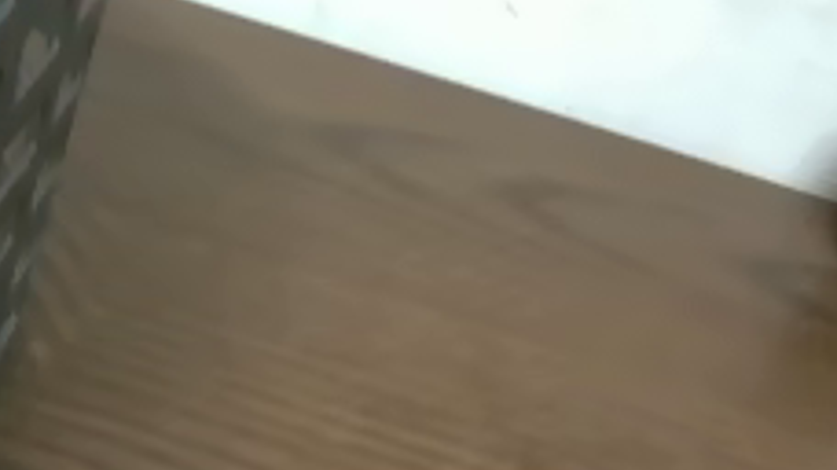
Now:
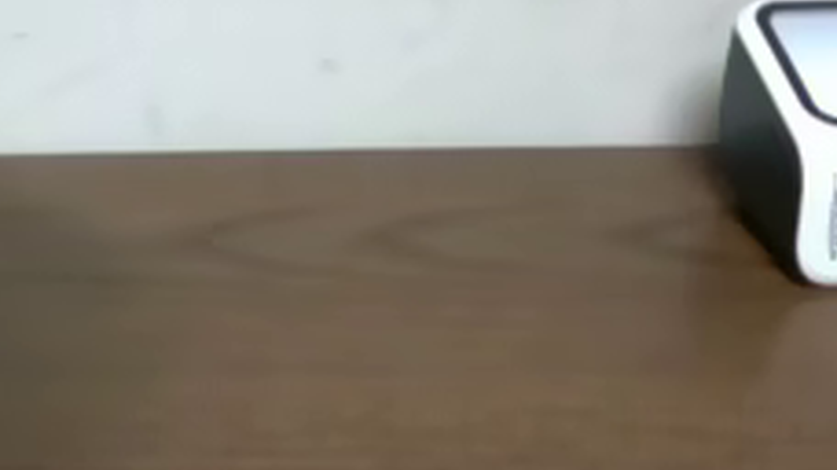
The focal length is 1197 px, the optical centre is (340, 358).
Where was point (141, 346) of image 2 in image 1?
[269, 228]
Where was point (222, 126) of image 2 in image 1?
[386, 35]
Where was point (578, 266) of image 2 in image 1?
[700, 283]
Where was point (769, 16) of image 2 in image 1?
out of view
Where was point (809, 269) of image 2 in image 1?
out of view
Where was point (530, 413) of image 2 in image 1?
[630, 411]
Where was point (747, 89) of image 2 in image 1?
out of view
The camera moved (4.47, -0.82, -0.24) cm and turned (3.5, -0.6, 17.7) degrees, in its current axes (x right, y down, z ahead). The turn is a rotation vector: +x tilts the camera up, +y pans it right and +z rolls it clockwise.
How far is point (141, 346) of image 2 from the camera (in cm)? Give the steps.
In image 1: (269, 228)
Lens distortion: small
Without the rotation = (269, 228) rotated by (-3.5, 0.6, -17.7) degrees = (257, 326)
Parallax in x = 257 - 141 = 116 px
Pixels from centre = 257 - 340 = -83 px
Depth = (focal length · move right - pixels from centre · move ahead) / parallax = (1197 · 4.47 - (-83) · (-0.24)) / 116 = (5350.59 - 19.92) / 116 = 5330.67 / 116 = 46.0 cm
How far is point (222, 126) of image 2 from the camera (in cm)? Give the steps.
In image 1: (386, 35)
Lens distortion: small
Without the rotation = (386, 35) rotated by (-3.5, 0.6, -17.7) degrees = (310, 111)
Parallax in x = 310 - 222 = 88 px
Pixels from centre = 310 - 340 = -30 px
Depth = (focal length · move right - pixels from centre · move ahead) / parallax = (1197 · 4.47 - (-30) · (-0.24)) / 88 = (5350.59 - 7.2) / 88 = 5343.39 / 88 = 60.7 cm
